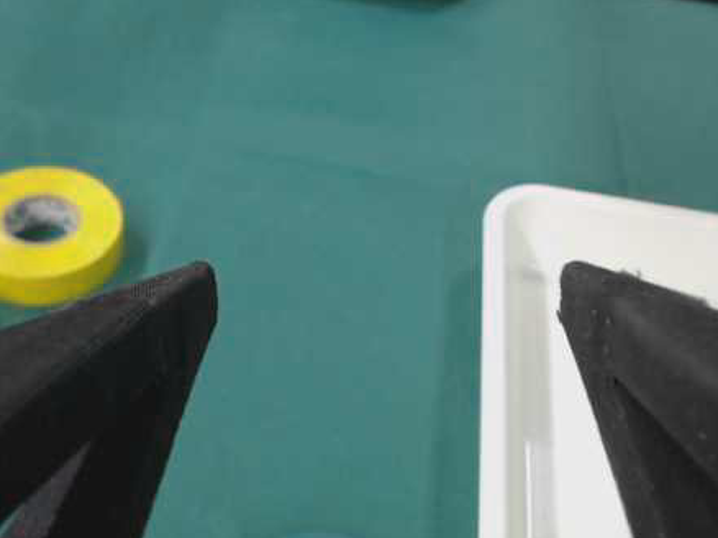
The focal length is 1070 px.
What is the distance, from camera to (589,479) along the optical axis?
1.469ft

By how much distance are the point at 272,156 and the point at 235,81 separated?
6.6cm

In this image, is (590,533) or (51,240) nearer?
(590,533)

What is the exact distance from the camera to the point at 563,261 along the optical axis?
0.524 metres

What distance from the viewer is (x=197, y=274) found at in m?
0.146

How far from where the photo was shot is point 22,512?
12.5 centimetres

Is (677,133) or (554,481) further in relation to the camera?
(677,133)

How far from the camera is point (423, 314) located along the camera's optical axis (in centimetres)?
50.0

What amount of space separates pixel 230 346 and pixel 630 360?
0.361 metres

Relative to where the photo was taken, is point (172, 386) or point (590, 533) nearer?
point (172, 386)

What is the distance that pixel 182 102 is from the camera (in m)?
0.582

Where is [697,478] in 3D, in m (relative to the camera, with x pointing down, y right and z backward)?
(0.024, 0.040, -0.123)

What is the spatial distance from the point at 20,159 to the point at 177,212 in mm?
84

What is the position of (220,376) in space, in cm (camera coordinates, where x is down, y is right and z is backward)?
(4.6, -5.9, -46.0)

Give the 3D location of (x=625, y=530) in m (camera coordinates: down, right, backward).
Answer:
(0.107, 0.109, -0.433)

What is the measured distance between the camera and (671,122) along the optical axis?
633mm

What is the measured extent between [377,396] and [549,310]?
4.03 inches

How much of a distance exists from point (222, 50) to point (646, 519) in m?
0.533

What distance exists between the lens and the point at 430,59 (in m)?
0.641

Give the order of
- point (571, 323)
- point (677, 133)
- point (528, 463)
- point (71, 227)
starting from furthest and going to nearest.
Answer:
point (677, 133)
point (71, 227)
point (528, 463)
point (571, 323)

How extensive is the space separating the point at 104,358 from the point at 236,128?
468 mm

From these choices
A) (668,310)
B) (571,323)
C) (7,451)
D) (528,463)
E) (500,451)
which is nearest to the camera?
(7,451)

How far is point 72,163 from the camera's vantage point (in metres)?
0.538
